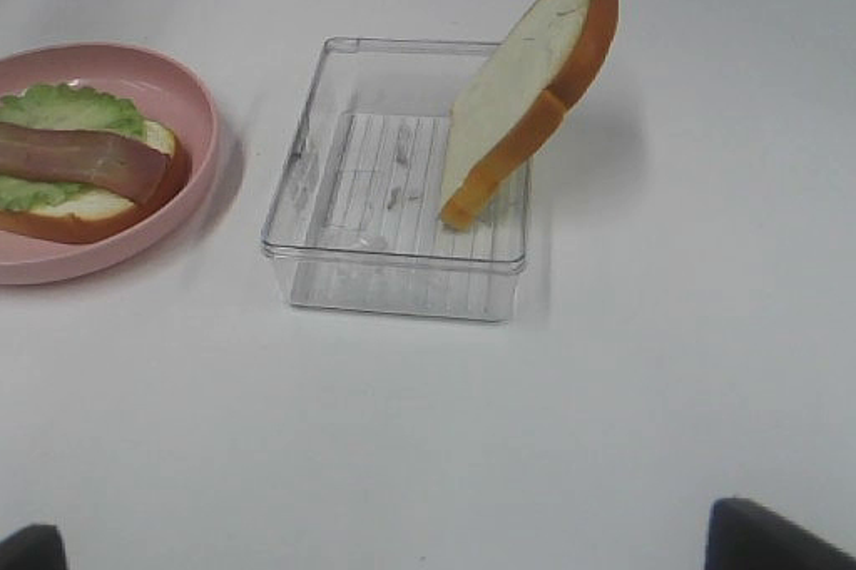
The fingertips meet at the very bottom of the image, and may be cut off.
the bread slice @ column 539, row 72 horizontal offset from tool tip:
89 millimetres to the right
fingertip-to-bacon distance:
403 millimetres
TCP approach offset of the bread slice @ column 539, row 72:
337 millimetres
